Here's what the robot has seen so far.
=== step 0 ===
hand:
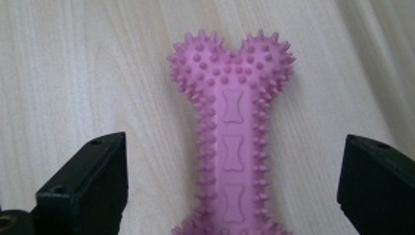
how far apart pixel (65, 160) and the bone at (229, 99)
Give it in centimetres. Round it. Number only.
9
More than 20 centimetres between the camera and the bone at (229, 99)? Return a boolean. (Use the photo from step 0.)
False
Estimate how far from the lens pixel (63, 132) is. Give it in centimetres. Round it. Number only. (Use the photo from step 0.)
17
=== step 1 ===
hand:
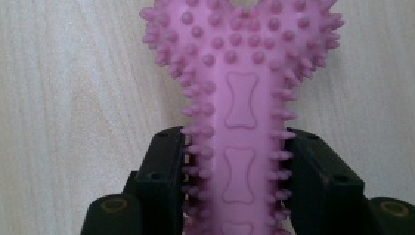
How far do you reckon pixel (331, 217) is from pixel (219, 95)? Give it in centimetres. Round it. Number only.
4
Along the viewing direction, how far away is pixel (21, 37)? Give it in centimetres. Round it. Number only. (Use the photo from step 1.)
12
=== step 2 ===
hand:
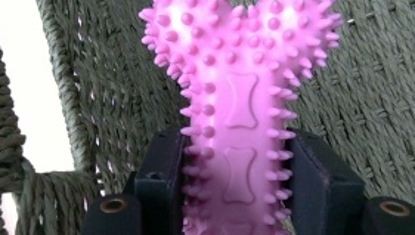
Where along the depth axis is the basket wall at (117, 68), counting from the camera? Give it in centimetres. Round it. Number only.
18
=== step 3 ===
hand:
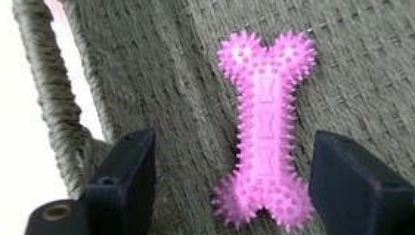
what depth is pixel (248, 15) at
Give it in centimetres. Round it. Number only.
23
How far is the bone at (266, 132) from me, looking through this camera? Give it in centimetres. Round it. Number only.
18
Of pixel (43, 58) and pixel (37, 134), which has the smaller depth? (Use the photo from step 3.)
pixel (43, 58)
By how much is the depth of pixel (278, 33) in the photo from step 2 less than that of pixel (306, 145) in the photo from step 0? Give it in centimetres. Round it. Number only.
9
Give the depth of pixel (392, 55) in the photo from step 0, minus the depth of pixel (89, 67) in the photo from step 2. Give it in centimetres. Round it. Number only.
3
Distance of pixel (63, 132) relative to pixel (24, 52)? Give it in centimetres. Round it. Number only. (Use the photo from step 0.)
5
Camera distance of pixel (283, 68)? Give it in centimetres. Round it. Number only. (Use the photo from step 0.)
15
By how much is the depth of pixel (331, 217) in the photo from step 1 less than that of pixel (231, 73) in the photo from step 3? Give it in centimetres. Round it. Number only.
13
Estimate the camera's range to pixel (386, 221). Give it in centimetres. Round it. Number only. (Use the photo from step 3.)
7
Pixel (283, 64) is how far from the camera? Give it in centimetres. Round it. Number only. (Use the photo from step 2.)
8
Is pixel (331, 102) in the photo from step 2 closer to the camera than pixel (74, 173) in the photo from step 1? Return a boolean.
False
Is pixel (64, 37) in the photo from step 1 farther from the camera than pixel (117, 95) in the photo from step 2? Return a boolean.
False
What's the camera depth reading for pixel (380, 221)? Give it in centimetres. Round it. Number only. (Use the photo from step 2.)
6
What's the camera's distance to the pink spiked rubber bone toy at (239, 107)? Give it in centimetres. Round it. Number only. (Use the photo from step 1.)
8
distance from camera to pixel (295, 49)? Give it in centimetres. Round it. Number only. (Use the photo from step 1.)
8
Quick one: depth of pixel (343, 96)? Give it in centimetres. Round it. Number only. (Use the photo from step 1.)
12
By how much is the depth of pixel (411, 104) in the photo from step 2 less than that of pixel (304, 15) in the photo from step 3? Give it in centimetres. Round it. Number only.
6
